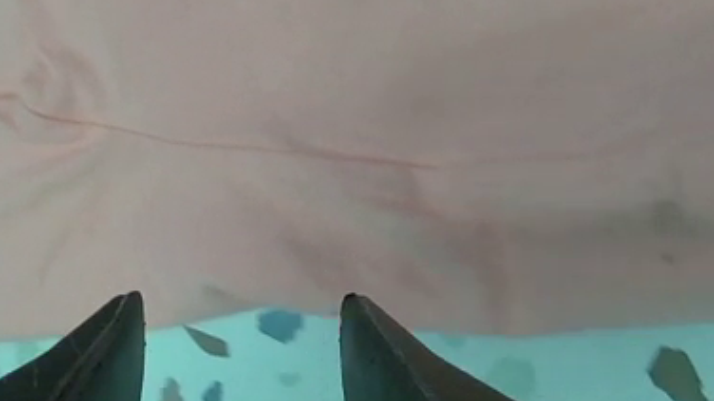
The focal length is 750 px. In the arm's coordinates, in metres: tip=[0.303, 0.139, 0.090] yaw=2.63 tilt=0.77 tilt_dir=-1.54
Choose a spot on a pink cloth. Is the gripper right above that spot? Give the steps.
Pink cloth: at (462, 40)
Where the gripper would land: (370, 225)
Gap right in the image ≈ 0.024 m
Gap up in the image ≈ 0.054 m
Image right, in the arm's axes = (cos(yaw), sin(yaw)) = (cos(2.63), sin(2.63)) = (-0.872, 0.490)
Image up, in the arm's axes = (-sin(yaw), cos(yaw)) = (-0.490, -0.872)
Move = gap right · image right + gap up · image up = 0.024 · (-0.872, 0.490) + 0.054 · (-0.490, -0.872) = (-0.047, -0.035) m
Target = tip + move = (0.303, 0.139) + (-0.047, -0.035) = (0.256, 0.104) m
Distance to move = √((-0.047)² + (-0.035)²) = 0.059 m
Lined up (within 0.02 m)? 0.059 ≥ 0.02, so no
